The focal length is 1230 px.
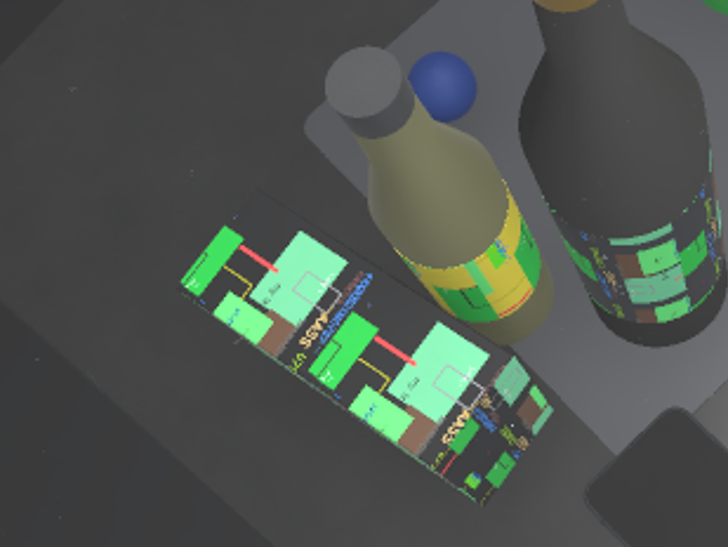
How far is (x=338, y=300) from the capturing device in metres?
0.604

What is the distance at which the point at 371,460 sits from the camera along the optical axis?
0.676m

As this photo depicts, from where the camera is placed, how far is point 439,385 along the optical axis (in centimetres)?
57.1

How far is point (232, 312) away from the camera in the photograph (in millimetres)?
619

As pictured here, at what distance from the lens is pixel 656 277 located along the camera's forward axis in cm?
55.3

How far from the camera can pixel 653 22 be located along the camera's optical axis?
2.348 ft

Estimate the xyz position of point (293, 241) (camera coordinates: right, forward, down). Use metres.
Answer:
(-0.033, 0.623, -0.015)

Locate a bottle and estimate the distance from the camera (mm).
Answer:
(441, 201), 533 mm

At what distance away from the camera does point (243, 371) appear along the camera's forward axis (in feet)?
2.363

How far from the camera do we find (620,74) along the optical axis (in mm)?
442
